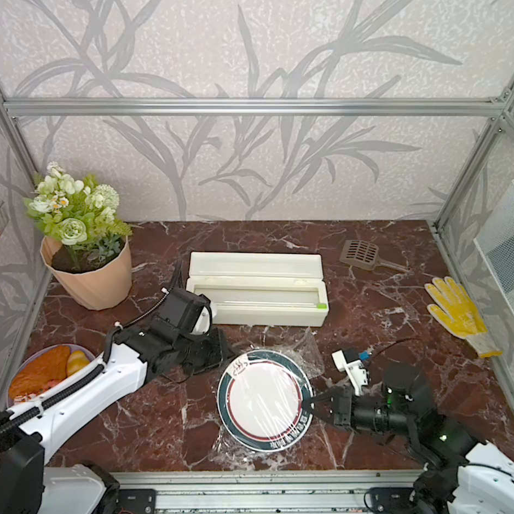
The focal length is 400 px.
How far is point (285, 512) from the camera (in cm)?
75.9
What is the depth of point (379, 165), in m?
1.12
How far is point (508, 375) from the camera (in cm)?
97.3
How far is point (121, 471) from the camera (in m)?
0.80
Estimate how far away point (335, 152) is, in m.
1.09
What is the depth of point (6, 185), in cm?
101.5
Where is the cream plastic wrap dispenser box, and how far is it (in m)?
(254, 289), 0.972 m
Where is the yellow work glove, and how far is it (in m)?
(457, 313), 1.024 m
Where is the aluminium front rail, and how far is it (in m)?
(232, 504), 0.763 m
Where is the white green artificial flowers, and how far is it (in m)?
(76, 215), 0.854 m
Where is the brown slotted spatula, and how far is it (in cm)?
(364, 255), 112.2 cm
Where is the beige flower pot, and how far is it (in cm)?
(105, 287), 93.3 cm
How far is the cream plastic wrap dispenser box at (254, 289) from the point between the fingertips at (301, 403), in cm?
30.4
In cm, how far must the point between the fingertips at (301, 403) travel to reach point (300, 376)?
4.9
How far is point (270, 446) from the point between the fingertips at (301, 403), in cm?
9.6
